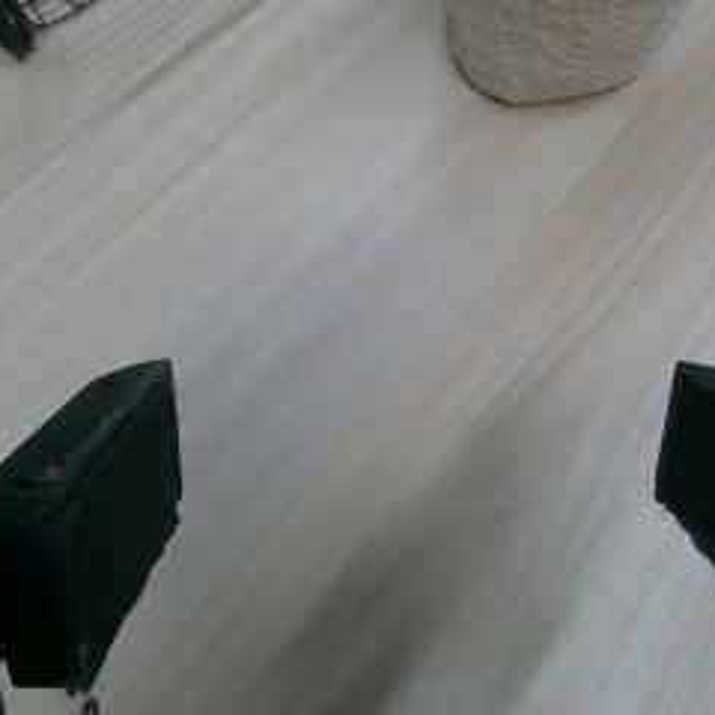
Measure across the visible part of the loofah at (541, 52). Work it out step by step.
Real size ≈ 5.4 cm
Opposite edges: (454, 52), (653, 52)
Size in pixels = 653 - 454 = 199 px
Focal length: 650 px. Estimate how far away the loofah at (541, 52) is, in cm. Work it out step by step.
Depth = focal length × real size / size in pixels = 650 × 5.4 / 199 = 17.6 cm
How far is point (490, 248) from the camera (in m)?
0.170
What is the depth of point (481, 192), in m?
0.177
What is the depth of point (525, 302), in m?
0.165
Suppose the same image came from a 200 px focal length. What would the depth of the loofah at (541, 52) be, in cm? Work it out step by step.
Depth = focal length × real size / size in pixels = 200 × 5.4 / 199 = 5.4 cm
